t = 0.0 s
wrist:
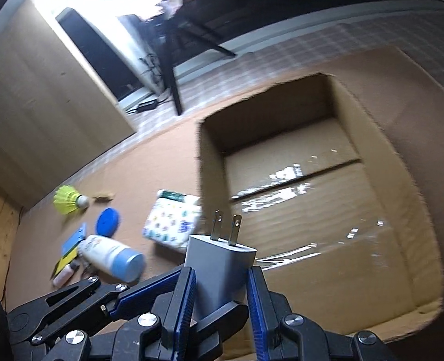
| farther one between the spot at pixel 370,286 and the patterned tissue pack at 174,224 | The patterned tissue pack at 174,224 |
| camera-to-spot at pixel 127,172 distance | 42.6cm |
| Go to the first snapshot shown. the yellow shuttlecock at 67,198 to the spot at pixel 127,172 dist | 14.7cm |
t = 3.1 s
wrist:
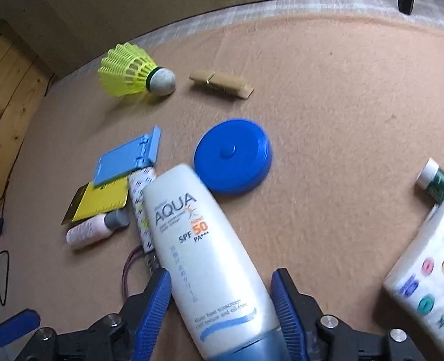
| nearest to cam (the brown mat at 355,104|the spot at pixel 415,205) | The spot at pixel 415,205 |
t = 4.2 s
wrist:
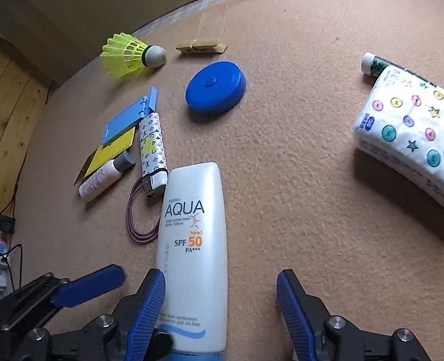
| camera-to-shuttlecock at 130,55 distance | 24.3cm |
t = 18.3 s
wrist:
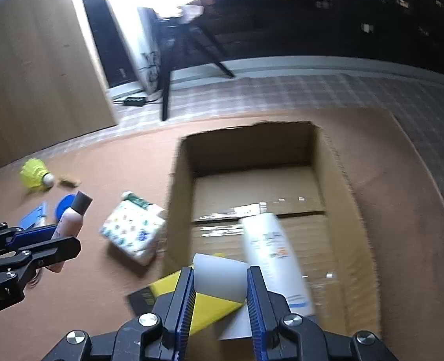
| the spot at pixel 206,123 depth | 40.9cm |
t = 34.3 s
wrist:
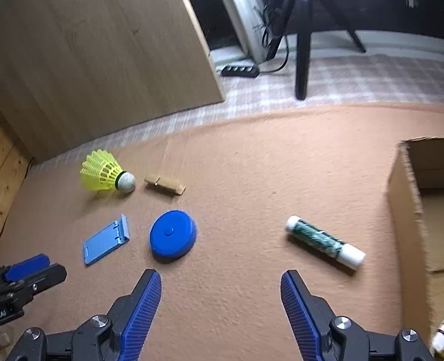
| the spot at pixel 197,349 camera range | 17.0cm |
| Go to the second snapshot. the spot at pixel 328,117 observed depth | 14.2cm |
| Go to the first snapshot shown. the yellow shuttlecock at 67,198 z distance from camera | 42.3cm |
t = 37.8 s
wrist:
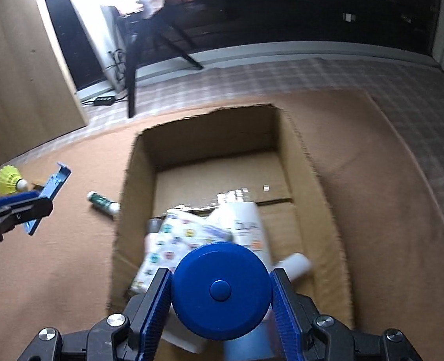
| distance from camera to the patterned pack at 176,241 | 17.8cm |
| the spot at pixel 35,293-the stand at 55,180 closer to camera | The stand at 55,180 |
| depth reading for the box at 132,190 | 23.5cm |
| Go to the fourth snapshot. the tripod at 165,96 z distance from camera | 43.0cm |
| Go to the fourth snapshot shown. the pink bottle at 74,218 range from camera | 16.5cm |
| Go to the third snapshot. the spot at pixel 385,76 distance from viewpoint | 10.2cm |
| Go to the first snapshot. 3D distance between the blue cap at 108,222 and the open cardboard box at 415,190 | 39.6cm |
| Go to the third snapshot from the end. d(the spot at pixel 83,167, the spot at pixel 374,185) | 47.8cm |
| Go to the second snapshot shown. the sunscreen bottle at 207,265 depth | 11.1cm |
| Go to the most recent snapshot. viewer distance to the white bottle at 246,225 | 21.0cm |
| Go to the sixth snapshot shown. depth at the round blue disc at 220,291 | 9.8cm |
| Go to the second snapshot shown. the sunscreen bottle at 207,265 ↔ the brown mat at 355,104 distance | 13.5cm |
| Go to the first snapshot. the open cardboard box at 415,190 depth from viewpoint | 13.9cm |
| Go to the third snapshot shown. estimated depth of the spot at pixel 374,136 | 9.9cm |
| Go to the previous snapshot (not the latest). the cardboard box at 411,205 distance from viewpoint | 12.6cm |
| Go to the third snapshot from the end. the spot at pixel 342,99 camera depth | 41.5cm |
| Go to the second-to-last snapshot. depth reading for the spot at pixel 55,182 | 43.1cm |
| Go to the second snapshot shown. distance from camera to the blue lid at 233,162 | 14.5cm |
